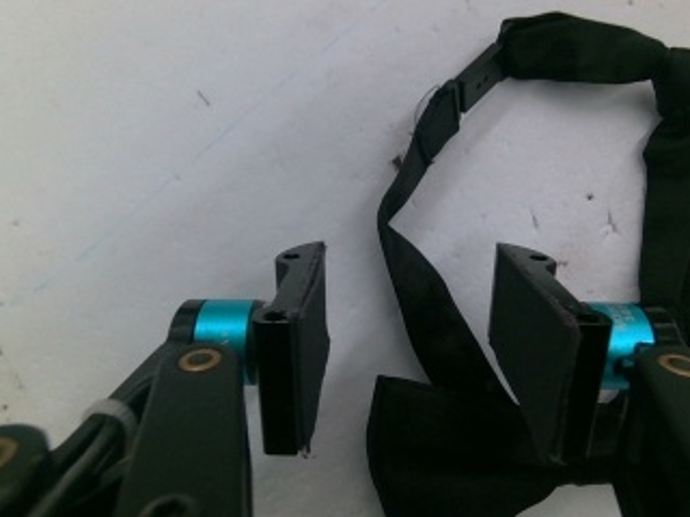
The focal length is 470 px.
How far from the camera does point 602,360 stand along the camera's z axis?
2.63 inches

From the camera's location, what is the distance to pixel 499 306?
94mm

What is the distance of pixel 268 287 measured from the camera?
0.122m

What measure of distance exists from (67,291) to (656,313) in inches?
5.25

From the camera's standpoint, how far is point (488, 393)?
9.7 cm

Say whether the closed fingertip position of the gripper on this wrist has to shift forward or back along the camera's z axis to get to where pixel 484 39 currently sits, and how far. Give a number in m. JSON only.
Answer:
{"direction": "forward", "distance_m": 0.019}

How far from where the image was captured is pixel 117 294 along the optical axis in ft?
0.405

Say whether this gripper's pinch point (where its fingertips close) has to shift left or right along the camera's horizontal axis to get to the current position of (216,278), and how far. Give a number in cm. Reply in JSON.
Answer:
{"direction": "left", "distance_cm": 4.8}

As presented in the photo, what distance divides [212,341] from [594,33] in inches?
4.72

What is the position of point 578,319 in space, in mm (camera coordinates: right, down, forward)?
(35, 9, 68)

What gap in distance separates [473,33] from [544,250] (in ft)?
0.216

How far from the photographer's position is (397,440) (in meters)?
0.104

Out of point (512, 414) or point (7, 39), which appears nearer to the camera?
point (512, 414)

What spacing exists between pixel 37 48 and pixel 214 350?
0.120 meters

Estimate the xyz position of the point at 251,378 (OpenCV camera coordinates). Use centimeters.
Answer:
(-1.5, 2.0, 7.7)

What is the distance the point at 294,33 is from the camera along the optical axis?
135 mm

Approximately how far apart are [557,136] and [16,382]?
0.512 feet

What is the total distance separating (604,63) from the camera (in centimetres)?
12.1

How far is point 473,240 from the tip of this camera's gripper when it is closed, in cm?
2.5

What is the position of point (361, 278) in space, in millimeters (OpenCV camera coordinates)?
(4, 5, 122)

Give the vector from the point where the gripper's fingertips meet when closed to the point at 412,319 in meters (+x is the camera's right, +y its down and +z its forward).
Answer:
(0.002, 0.008, 0.002)

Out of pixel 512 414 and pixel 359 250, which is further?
pixel 359 250

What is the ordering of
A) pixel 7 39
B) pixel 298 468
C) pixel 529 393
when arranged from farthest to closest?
pixel 7 39 → pixel 298 468 → pixel 529 393

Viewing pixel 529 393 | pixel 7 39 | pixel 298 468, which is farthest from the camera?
pixel 7 39

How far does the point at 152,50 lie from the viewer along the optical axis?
135mm

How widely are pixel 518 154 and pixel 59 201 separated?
125 millimetres
